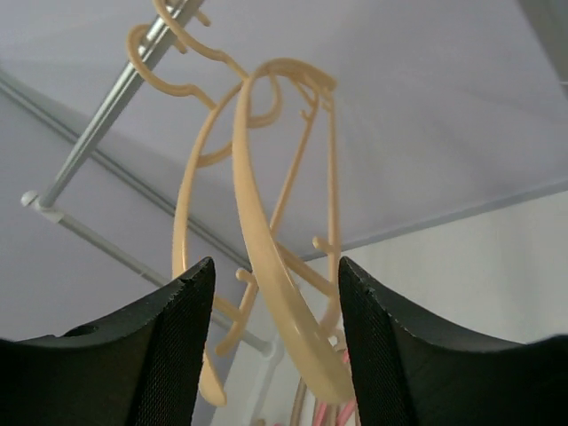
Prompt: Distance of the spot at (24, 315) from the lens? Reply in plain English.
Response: The spot at (24, 315) sits about 72.8 centimetres away.

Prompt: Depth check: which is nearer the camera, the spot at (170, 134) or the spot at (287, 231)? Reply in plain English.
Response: The closer one is the spot at (170, 134).

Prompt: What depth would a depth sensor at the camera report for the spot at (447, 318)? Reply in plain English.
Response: Depth: 59.5 centimetres.

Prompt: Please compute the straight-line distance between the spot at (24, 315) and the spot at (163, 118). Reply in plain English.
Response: About 51.3 centimetres apart.

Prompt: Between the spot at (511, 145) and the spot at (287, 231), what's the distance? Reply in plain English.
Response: Approximately 55.8 centimetres.

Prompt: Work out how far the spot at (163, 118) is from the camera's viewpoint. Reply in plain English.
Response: I'd say 75.7 centimetres.

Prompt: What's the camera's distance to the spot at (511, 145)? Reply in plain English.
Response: 58.5 centimetres.

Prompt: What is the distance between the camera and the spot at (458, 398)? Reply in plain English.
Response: It's roughly 5.4 centimetres from the lens.

